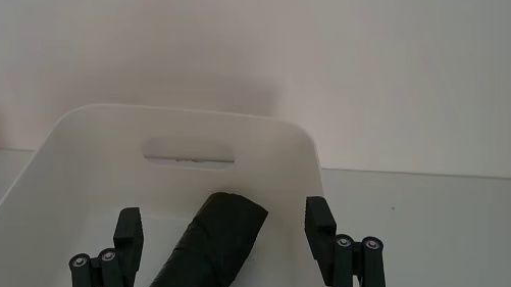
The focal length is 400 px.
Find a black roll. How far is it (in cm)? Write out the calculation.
Position in the image: (206, 261)
Edge pixels: (176, 246), (230, 282)
Size in pixels = √((230 − 176)² + (282 − 246)²) = 65 px
Actual size ≈ 4.7 cm
Distance = focal length × actual size / size in pixels = 400 × 4.7 / 65 = 28.9 cm
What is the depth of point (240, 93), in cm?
39.6
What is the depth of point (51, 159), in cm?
29.3
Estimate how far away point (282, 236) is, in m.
0.339
